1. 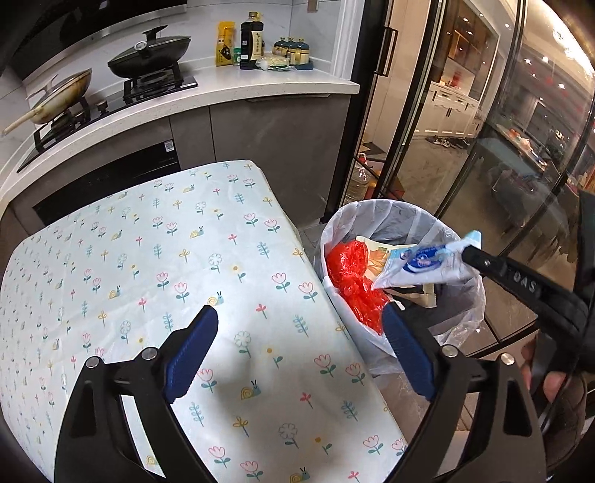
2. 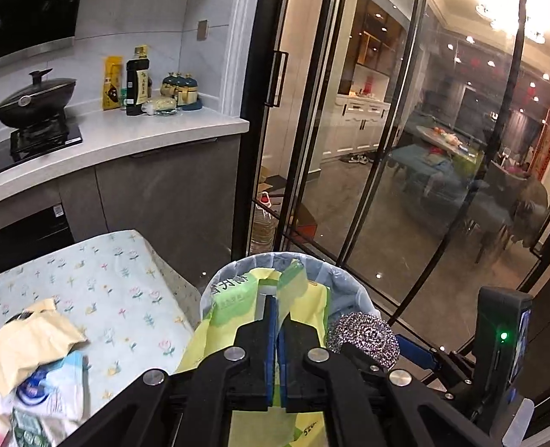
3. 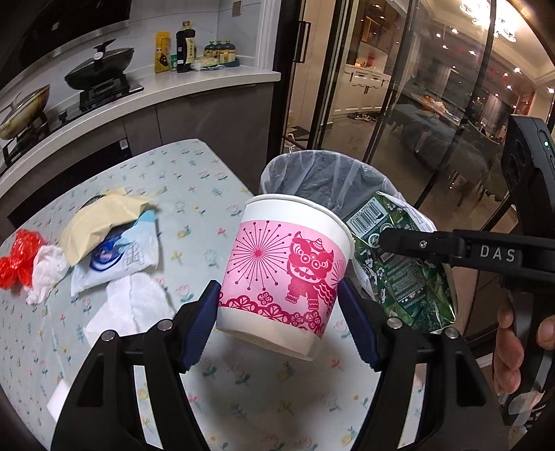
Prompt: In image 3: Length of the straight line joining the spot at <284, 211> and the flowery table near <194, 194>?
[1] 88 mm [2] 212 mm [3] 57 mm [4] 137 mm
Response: 2

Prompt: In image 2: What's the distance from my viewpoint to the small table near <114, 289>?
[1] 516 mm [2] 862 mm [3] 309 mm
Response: 3

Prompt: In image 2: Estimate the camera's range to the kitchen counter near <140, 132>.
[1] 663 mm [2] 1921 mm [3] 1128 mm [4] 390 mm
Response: 1

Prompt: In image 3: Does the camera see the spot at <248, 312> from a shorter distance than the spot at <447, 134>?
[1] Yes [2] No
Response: 1

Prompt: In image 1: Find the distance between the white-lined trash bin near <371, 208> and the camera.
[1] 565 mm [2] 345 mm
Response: 2

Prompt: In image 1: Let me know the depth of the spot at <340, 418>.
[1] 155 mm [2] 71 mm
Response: 1

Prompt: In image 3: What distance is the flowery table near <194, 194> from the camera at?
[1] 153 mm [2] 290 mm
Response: 2

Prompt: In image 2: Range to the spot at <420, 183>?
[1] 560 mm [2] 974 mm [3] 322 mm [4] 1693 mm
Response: 1

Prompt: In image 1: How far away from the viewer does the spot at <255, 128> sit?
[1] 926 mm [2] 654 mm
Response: 2

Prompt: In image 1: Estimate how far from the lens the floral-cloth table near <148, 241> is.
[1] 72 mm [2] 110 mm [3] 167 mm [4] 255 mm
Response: 4

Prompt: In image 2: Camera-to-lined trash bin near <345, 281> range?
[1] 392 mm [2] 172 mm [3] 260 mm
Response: 1

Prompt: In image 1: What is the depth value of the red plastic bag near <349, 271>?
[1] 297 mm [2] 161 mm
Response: 1

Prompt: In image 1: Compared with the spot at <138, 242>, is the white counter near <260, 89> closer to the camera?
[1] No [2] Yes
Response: 1

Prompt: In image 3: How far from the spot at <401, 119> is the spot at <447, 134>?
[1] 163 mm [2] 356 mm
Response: 1

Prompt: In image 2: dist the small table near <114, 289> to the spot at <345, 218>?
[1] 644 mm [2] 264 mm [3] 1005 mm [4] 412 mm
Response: 1

